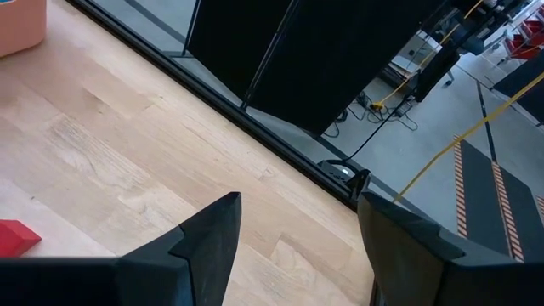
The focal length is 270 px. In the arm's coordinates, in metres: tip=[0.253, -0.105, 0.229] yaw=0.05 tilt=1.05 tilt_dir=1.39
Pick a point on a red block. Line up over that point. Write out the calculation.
Red block: at (19, 238)
Going straight down, the gripper lands at: (199, 300)
Gap right in the picture ≈ -0.168 m
Gap up in the picture ≈ 0.033 m
Picture right, in the arm's axes = (cos(yaw), sin(yaw)) = (cos(0.05), sin(0.05)) = (0.999, 0.050)
Picture up, in the arm's axes = (-sin(yaw), cos(yaw)) = (-0.050, 0.999)
Move = gap right * picture right + gap up * picture up = -0.168 * (0.999, 0.050) + 0.033 * (-0.050, 0.999) = (-0.169, 0.025) m
Goal = tip + move = (0.253, -0.105) + (-0.169, 0.025) = (0.084, -0.080) m
Distance to move = sqrt((-0.169)^2 + 0.025^2) = 0.171 m
Lined up already (within 0.02 m)? 0.171 >= 0.02, so no
